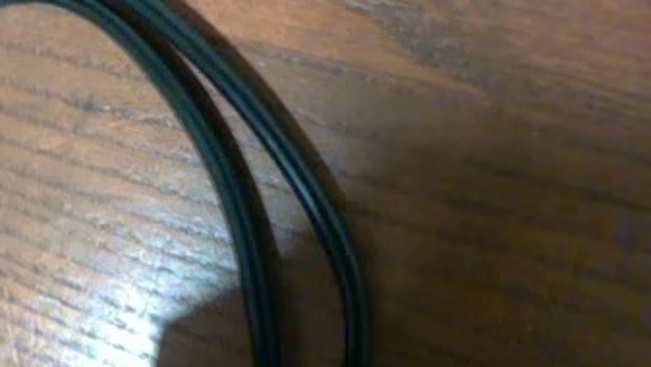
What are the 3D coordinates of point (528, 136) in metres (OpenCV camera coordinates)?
(0.027, -0.006, 0.094)

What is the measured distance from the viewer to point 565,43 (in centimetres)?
9.3

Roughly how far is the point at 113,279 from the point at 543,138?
7.1 centimetres

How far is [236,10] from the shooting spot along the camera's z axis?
100 mm

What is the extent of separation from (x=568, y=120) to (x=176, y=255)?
62mm

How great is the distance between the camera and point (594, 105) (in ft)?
0.303

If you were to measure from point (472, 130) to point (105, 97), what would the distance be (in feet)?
0.193

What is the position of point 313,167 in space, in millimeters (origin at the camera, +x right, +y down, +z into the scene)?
(-2, -2, 98)

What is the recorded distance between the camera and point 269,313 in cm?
9.8

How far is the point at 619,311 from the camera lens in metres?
0.092

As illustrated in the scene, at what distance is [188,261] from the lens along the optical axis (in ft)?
0.334

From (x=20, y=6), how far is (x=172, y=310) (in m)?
0.060

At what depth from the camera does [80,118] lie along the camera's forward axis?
104 mm

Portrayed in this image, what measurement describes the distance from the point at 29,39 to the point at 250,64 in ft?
0.135

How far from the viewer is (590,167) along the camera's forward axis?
0.093m

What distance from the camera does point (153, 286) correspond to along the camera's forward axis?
10.3 centimetres

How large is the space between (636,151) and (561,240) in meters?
0.015

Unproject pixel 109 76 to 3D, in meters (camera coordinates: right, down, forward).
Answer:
(-0.037, -0.018, 0.103)
